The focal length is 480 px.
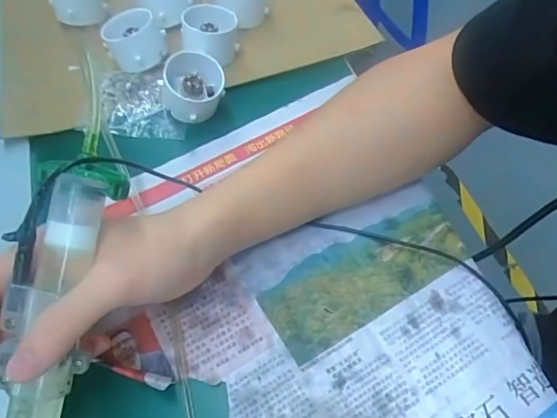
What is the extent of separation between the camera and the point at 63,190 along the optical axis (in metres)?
0.24

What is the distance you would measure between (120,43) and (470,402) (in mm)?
395

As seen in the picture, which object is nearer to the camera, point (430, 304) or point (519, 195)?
point (430, 304)

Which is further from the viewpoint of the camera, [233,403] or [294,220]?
[294,220]

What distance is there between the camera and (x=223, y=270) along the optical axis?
0.34 meters

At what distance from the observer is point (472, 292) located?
324mm

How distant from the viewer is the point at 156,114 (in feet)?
1.41

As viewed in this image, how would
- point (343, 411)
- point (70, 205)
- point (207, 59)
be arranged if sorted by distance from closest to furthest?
1. point (70, 205)
2. point (343, 411)
3. point (207, 59)

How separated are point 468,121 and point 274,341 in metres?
0.21

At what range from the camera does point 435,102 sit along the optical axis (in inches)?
13.14

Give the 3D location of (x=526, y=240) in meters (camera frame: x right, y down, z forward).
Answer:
(0.556, 0.071, 1.072)

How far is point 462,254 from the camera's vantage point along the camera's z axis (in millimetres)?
339

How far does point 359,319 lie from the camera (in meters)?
0.32

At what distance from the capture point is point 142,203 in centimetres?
37.1

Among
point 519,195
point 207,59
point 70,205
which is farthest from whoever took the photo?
point 519,195

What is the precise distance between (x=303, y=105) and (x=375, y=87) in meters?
0.10

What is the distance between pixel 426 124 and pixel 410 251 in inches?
3.59

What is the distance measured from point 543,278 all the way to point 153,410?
40.19 inches

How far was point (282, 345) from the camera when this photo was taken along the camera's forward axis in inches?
12.22

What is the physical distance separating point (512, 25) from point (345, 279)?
0.20 m

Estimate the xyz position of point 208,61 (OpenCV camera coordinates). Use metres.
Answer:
(-0.060, -0.127, 0.413)

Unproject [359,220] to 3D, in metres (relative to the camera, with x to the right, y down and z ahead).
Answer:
(0.061, 0.009, 0.360)
